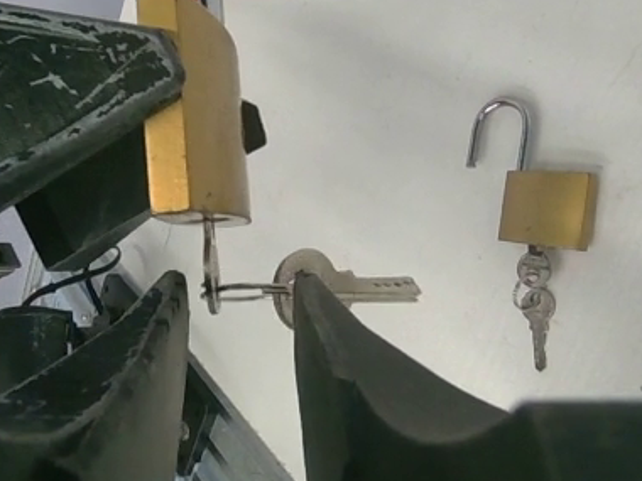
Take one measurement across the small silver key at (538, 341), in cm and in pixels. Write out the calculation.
Real span ≈ 3.4 cm
Edge pixels: (538, 289), (538, 370)
Span in pixels = 370 - 289 = 81 px
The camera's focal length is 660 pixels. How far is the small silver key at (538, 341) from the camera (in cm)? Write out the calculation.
Distance from the camera = focal length × real span / span in pixels = 660 × 3.4 / 81 = 27.7 cm
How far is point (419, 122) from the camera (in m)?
0.339
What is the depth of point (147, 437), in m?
0.082
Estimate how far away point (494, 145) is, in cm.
30.2
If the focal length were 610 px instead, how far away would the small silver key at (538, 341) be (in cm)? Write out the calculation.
Distance from the camera = focal length × real span / span in pixels = 610 × 3.4 / 81 = 25.6 cm
